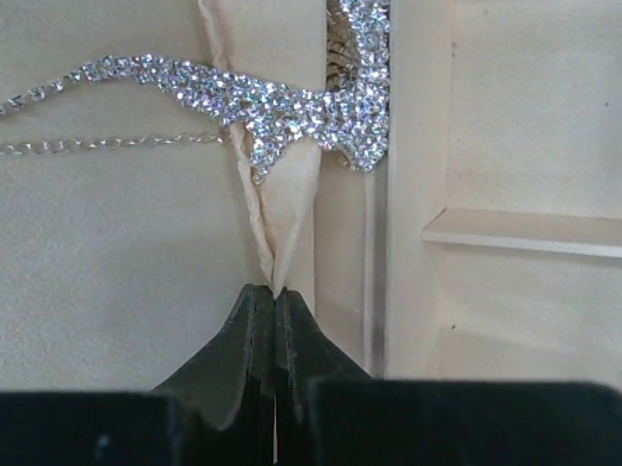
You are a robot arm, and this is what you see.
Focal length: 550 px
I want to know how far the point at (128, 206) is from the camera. Roughly 13.2 cm
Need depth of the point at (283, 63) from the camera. Roughly 13.5 cm
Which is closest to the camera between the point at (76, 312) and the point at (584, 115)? The point at (76, 312)
